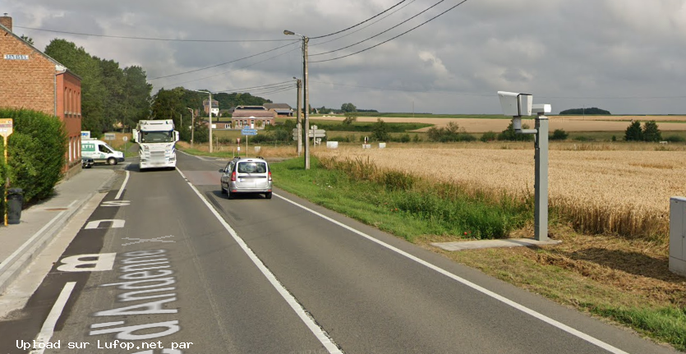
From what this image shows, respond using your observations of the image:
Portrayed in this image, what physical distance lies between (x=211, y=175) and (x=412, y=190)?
19.4m

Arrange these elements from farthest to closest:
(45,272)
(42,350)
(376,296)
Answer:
(45,272), (376,296), (42,350)

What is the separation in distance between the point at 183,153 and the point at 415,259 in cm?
7154

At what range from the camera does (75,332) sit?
7.18 meters

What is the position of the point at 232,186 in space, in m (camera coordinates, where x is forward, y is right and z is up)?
(23.69, -4.32, -0.35)

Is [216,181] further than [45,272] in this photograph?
Yes

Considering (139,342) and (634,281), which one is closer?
(139,342)

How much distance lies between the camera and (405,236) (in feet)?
47.8

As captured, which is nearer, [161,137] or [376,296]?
[376,296]

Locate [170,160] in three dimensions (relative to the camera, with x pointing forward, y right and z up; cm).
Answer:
(4122, -1170, 111)

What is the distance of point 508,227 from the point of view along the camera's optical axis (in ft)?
48.2

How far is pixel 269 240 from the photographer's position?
14188 mm

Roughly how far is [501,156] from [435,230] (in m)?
40.4

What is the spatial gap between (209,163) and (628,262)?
4406 centimetres

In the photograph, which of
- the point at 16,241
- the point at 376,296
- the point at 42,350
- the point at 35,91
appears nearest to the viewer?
the point at 42,350

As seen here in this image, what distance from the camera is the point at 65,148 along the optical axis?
26922 mm

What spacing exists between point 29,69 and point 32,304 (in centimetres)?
3256

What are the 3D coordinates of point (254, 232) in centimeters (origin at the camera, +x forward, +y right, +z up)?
(1549, -226, -140)

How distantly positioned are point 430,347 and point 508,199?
10.8 metres

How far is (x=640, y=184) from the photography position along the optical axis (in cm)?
2162

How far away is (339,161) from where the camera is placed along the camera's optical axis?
34875mm

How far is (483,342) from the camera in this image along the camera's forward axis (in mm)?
6797

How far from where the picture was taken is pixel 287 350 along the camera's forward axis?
21.2 feet
